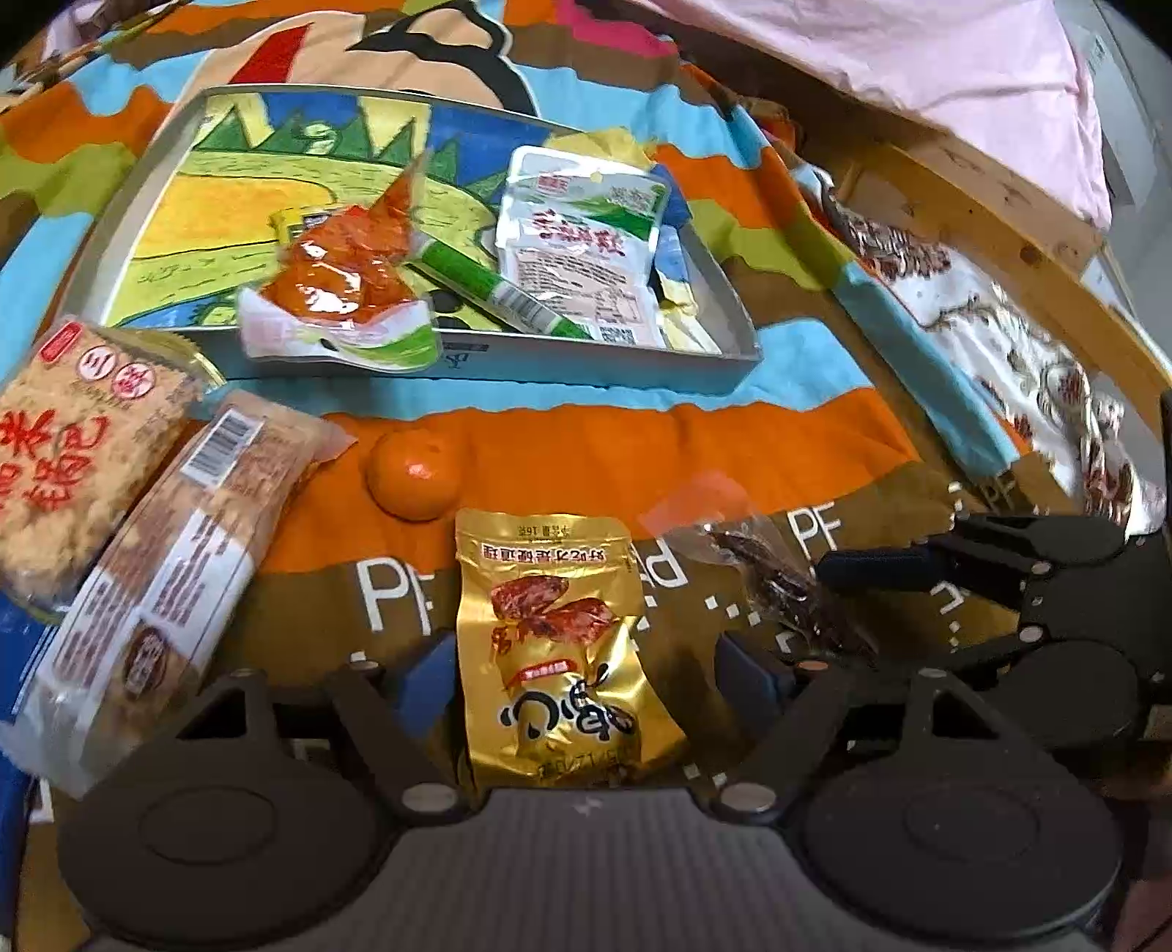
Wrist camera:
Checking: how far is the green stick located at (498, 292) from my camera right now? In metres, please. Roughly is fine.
0.25m, roughly.

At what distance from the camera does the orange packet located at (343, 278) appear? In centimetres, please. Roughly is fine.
The depth is 18cm.

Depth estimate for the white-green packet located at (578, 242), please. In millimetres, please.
About 291mm from the camera.

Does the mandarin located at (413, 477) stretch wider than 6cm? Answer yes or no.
No.

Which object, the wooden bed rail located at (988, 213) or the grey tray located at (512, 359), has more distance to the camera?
The wooden bed rail lies farther out.

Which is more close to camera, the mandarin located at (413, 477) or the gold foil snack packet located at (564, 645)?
the gold foil snack packet

